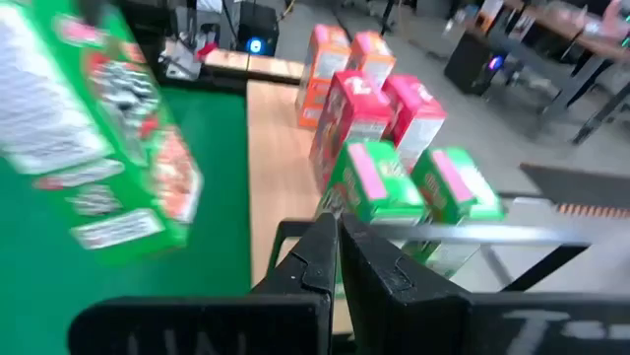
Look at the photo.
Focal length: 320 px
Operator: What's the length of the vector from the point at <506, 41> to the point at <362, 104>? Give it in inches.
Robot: roughly 137.3 inches
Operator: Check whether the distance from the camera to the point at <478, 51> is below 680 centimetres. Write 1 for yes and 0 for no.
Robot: 1
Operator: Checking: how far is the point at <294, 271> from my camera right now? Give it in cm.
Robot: roughly 6.6 centimetres
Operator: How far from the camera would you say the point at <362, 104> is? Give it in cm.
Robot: roughly 29.9 centimetres
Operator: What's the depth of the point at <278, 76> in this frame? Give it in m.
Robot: roughly 0.614 metres
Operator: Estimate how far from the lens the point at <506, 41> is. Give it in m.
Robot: roughly 3.030 metres
